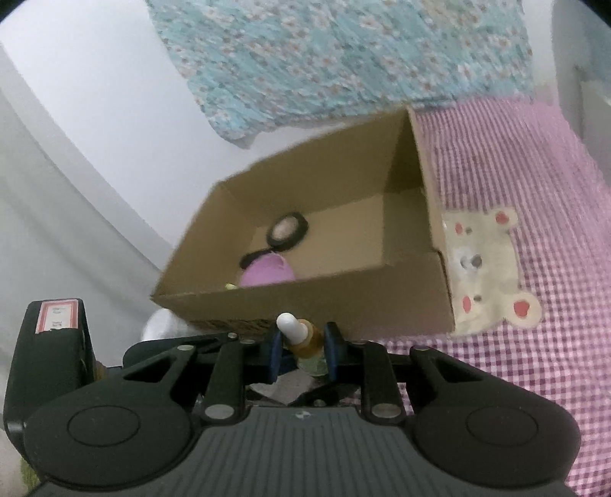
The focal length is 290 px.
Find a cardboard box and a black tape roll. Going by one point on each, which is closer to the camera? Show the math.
Cardboard box: at (374, 169), depth ≈ 33.6 cm
Black tape roll: at (289, 230), depth ≈ 40.6 cm
Depths: 33.6 < 40.6
Closer: cardboard box
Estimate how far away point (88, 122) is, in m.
0.617
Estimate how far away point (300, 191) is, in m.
0.394
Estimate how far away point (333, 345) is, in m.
0.103
